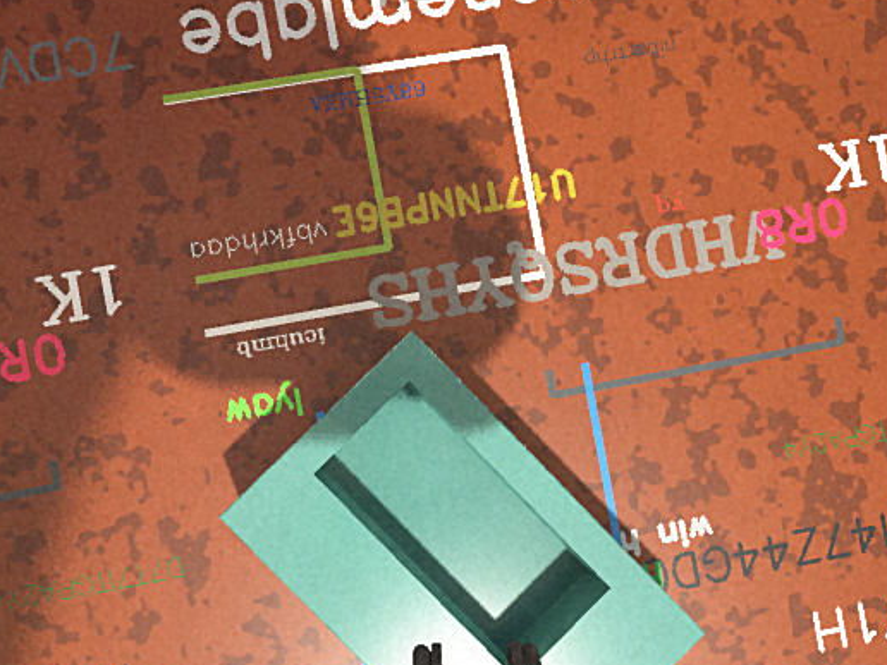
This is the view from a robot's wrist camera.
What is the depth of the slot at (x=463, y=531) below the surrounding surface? About 2.9 centimeters.
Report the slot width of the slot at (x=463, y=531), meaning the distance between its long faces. About 3.9 centimeters.
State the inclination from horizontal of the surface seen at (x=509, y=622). About 0 deg.
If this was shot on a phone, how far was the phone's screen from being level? About 6 deg.
